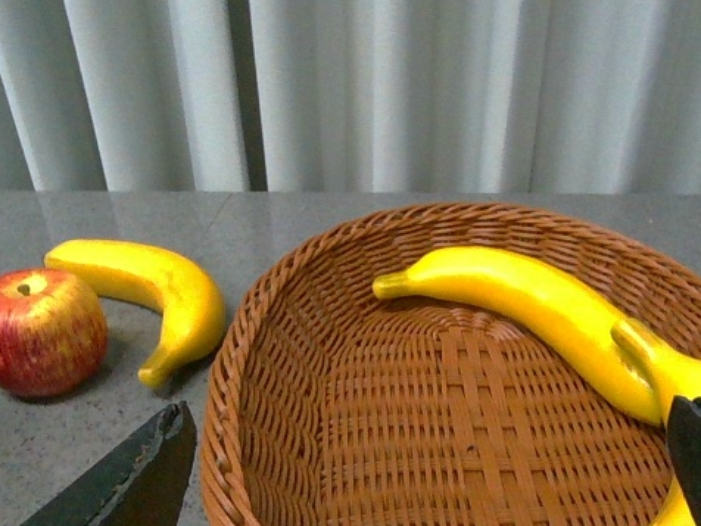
Seen from the camera, the surface at (x=44, y=152) lies at a depth of 63.5 cm.
The estimated depth of the surface at (x=474, y=263) from the camera is 37.3 cm.
Looking at the surface at (x=676, y=436) and the surface at (x=557, y=494), the one further back is the surface at (x=557, y=494).
From the viewpoint of this photo, the surface at (x=258, y=268) is 47.6 cm away.
In camera coordinates, the surface at (x=364, y=345) has a depth of 35.8 cm.
The distance between the lens and the surface at (x=226, y=517) is 18.7 cm.
The straight-line distance between the surface at (x=364, y=345) and the surface at (x=557, y=494) is 14.2 cm.
